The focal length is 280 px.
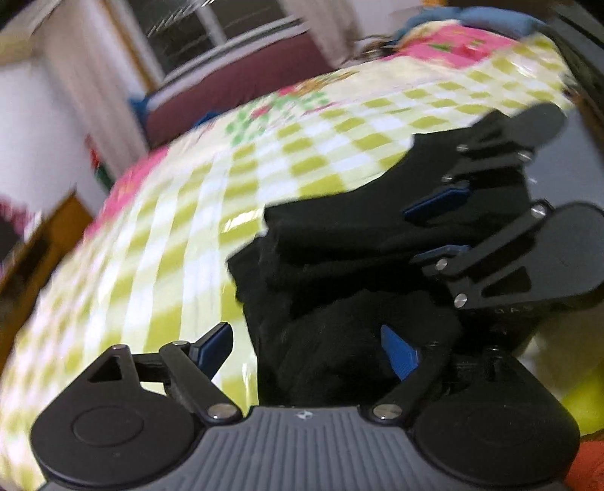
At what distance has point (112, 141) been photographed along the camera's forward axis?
1706 mm

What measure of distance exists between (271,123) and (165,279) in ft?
1.73

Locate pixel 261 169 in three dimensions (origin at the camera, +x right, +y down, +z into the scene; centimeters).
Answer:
(-7.5, -15.8, 46.2)

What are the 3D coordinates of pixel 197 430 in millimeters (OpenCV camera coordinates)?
(-24, 38, 52)

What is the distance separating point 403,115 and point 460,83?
0.29m

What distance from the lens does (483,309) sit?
0.10 meters

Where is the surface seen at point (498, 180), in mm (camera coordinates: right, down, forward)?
(109, -46, 128)

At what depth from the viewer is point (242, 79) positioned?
5.639ft

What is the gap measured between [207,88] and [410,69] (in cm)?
164.7

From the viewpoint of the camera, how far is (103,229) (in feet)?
2.11

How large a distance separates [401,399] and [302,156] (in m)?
0.43

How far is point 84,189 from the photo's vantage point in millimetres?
1676

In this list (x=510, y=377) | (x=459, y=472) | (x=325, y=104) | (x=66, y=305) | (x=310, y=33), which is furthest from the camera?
(x=310, y=33)

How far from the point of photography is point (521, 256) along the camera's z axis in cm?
9.4

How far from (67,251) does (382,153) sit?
55.74 inches

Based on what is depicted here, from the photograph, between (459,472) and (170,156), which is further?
(170,156)

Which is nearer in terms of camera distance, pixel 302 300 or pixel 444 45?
pixel 302 300

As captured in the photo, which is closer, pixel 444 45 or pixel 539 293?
pixel 539 293

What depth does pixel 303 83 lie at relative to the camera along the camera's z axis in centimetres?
100.9

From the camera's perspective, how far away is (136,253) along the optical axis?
1.342ft

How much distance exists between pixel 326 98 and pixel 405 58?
42.0 centimetres

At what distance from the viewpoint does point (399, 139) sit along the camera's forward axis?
1.237 ft

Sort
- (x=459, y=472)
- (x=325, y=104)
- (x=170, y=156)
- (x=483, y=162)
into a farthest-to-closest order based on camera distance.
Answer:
(x=170, y=156), (x=325, y=104), (x=483, y=162), (x=459, y=472)
